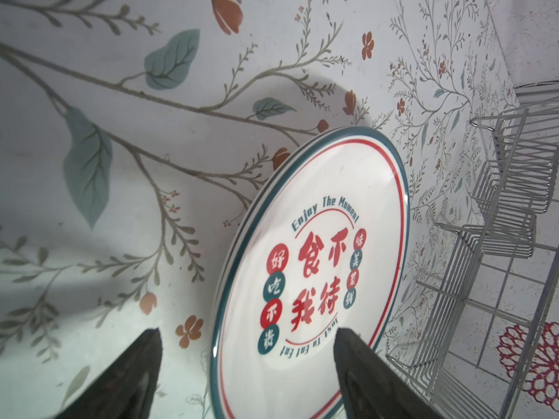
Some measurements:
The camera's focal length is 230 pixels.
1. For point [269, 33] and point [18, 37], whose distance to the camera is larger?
point [269, 33]
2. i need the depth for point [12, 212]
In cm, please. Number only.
6.7
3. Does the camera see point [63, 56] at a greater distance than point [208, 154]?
Nope
